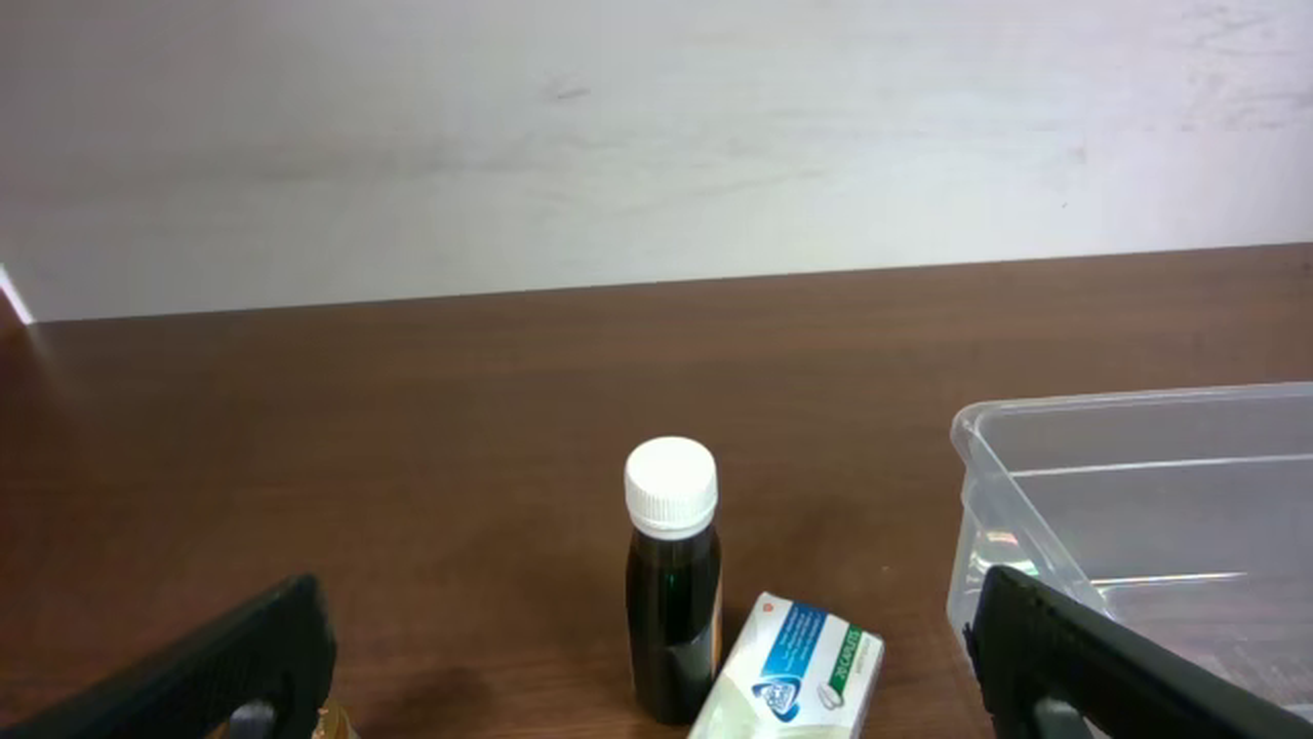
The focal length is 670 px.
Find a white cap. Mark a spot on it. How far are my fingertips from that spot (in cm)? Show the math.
Where the fingertips would meet: pixel (651, 607), depth ≈ 9.5 cm
White cap: pixel (671, 487), depth ≈ 20.7 cm
Forward = object depth - fingertip depth = 20.7 - 9.5 = 11.2 cm
Right of the fingertips ≈ 0.5 cm
Down from the fingertips ≈ 0.2 cm
Straight-line distance = √(forward² + right² + down²) = √(11.2² + 0.5² + 0.2²) = 11.2 cm
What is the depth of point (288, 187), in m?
0.579
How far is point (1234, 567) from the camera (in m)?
0.304
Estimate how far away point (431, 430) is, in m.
0.439
